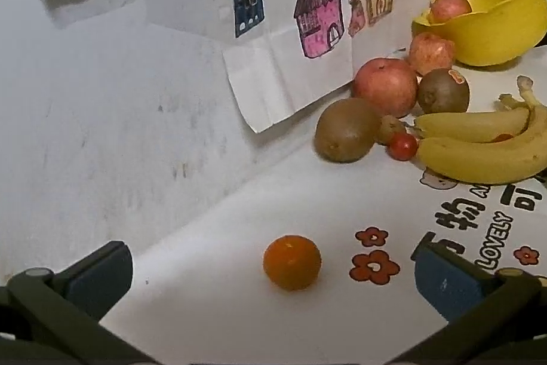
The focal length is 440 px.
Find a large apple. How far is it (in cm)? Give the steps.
Position in the image: (387, 83)
Opposite edges: (354, 78), (416, 92)
Size in the image = √((416 - 354)² + (92 - 78)²) = 64 px
True size ≈ 6.6 cm
Distance = focal length × true size / size in the image = 440 × 6.6 / 64 = 45.4 cm
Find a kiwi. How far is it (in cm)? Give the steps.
Position in the image: (347, 126)
Opposite edges: (318, 120), (375, 139)
Size in the image = √((375 - 318)² + (139 - 120)²) = 60 px
True size ≈ 5.2 cm
Distance = focal length × true size / size in the image = 440 × 5.2 / 60 = 38.1 cm
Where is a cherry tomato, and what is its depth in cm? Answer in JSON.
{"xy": [404, 146], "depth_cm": 37.1}
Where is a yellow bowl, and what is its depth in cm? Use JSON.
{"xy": [507, 21], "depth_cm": 49.7}
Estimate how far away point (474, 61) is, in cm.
56.6
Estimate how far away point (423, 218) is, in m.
0.303
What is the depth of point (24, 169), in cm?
21.3
